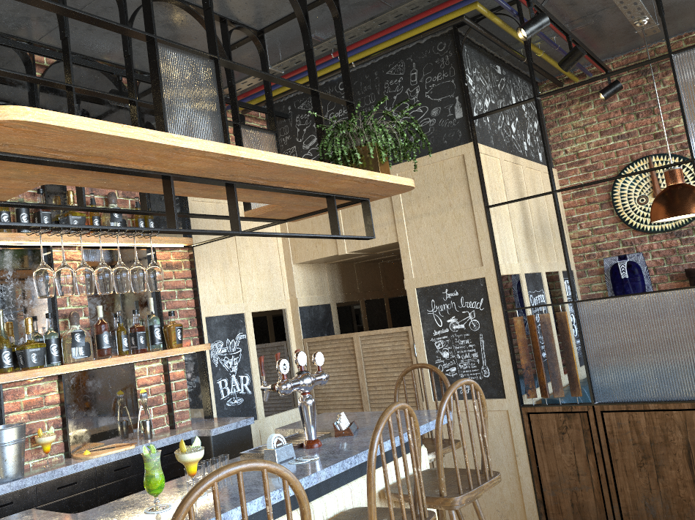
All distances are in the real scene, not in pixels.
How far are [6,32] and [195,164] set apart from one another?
195 cm

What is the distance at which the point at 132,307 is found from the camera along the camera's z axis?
3854mm

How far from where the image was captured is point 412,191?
4519mm

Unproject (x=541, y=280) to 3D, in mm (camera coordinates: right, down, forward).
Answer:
(1417, 149, 4915)

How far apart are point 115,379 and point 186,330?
64 cm

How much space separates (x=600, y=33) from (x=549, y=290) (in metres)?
1.94

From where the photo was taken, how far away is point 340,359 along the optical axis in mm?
4869

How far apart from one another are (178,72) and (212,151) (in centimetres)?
55

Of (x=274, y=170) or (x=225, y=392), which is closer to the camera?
(x=274, y=170)

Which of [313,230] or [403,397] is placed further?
[313,230]

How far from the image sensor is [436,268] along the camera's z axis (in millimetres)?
4425

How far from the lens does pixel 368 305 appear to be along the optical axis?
234 inches

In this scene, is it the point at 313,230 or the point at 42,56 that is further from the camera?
the point at 313,230

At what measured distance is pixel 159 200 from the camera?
13.7 feet

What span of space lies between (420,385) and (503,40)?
2.53 m

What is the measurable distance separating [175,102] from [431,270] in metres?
2.43

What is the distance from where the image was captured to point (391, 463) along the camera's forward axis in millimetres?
2998

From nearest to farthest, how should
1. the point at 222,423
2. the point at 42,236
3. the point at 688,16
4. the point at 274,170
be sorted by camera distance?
the point at 274,170
the point at 42,236
the point at 222,423
the point at 688,16

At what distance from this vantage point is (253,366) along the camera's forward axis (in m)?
4.64

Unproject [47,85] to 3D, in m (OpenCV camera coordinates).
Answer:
(-1.29, -0.75, 2.65)

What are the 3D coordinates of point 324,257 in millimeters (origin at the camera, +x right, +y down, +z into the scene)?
(-182, -23, 4938)

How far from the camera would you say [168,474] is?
358cm

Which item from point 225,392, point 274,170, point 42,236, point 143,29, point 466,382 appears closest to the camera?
point 274,170
